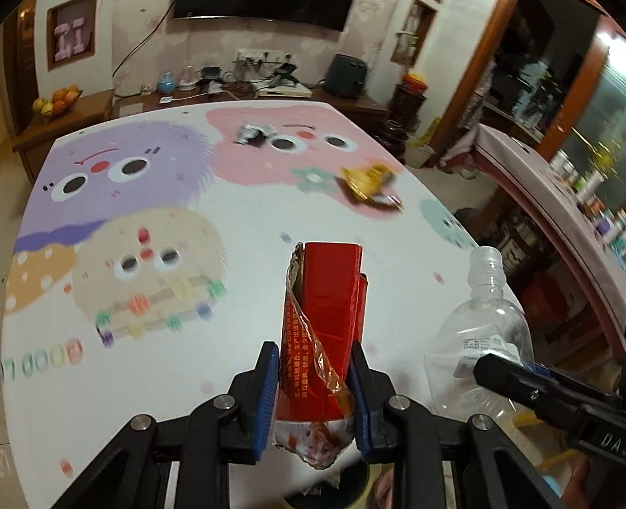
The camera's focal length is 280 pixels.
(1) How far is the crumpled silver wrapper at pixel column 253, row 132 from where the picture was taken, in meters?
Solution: ~0.419 meters
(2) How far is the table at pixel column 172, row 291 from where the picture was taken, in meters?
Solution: ~0.229 meters
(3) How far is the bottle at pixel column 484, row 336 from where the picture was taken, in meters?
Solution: ~0.123 meters
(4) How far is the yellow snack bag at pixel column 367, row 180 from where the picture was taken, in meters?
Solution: ~0.393 meters
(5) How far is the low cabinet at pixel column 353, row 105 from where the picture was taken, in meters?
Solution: ~1.618 meters
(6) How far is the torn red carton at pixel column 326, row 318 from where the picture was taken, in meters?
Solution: ~0.102 meters
